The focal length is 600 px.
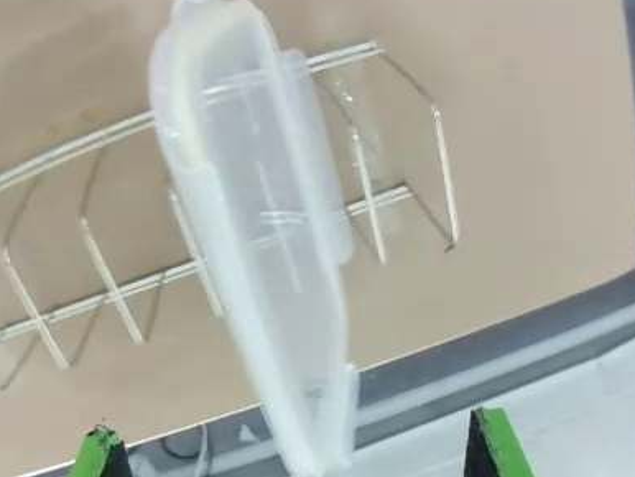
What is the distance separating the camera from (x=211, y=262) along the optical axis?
0.571ft

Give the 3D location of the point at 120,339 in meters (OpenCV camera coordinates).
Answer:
(-0.124, 0.062, 0.362)

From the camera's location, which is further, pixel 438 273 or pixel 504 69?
pixel 438 273

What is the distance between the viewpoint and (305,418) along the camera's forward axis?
204mm

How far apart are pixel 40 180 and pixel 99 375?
138mm

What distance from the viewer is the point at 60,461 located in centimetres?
39.8

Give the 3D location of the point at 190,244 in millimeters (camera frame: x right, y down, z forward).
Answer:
(-73, 3, 340)

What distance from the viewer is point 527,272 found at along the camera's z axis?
1.283 feet

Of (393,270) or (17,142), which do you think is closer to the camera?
(17,142)

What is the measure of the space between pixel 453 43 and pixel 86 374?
0.304 metres

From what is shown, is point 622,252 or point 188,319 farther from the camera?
point 622,252

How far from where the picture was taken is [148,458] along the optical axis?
1560 mm

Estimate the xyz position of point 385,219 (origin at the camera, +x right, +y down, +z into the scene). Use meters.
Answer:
(0.040, -0.012, 0.356)

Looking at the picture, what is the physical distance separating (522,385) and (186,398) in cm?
141.9

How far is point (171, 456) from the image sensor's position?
1.571 m

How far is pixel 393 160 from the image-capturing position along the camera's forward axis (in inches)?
13.44

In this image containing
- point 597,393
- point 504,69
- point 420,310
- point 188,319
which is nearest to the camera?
point 504,69

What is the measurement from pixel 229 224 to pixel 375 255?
20.7cm

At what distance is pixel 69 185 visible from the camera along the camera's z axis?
0.315 m

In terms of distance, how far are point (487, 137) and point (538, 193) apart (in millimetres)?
55

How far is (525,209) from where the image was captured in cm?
36.9

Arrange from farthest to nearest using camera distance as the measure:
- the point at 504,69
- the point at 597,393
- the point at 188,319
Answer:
the point at 597,393 → the point at 188,319 → the point at 504,69

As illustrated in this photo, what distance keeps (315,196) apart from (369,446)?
1.416 metres
